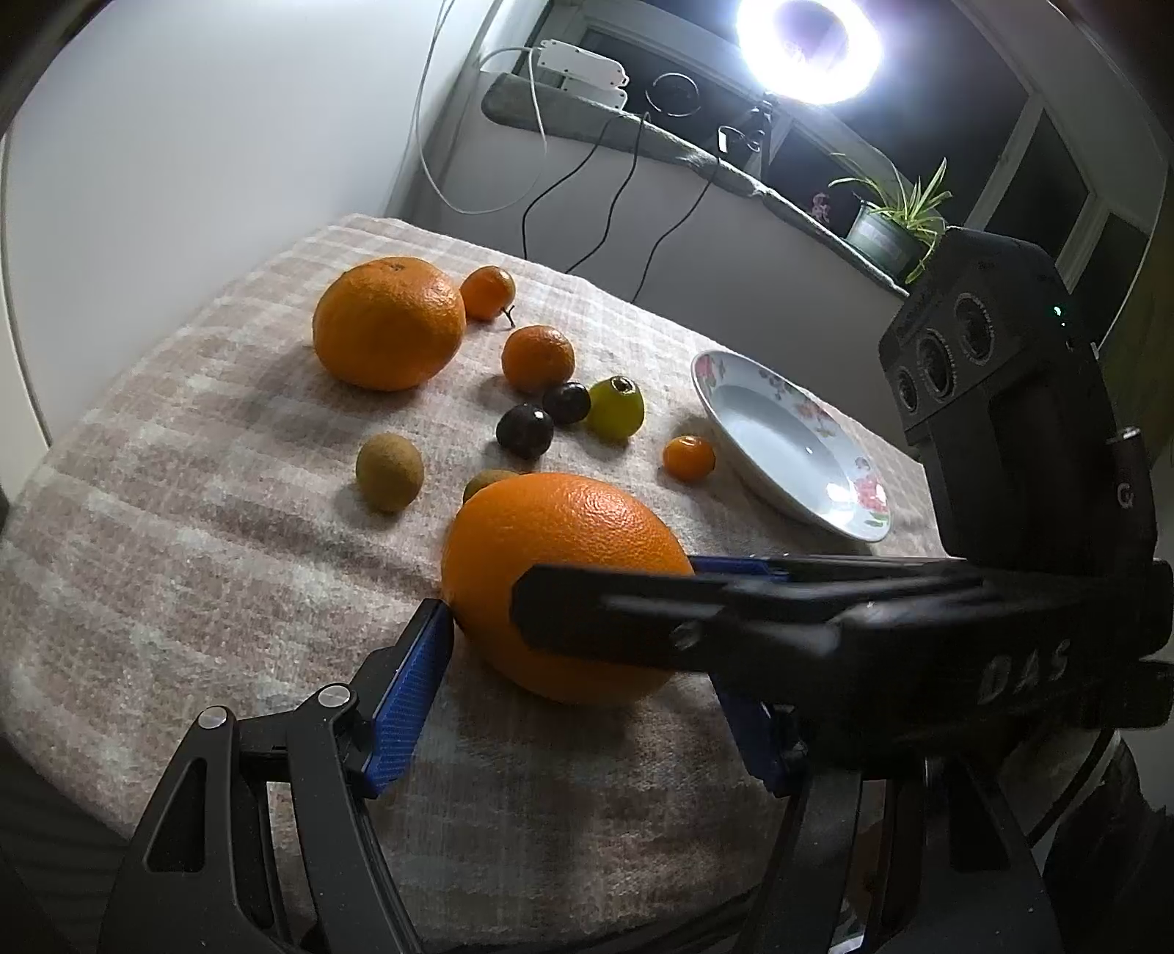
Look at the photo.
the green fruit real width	2.9 centimeters
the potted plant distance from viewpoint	55.9 centimeters
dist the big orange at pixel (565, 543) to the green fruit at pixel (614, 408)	14.0 centimeters
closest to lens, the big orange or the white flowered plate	The big orange
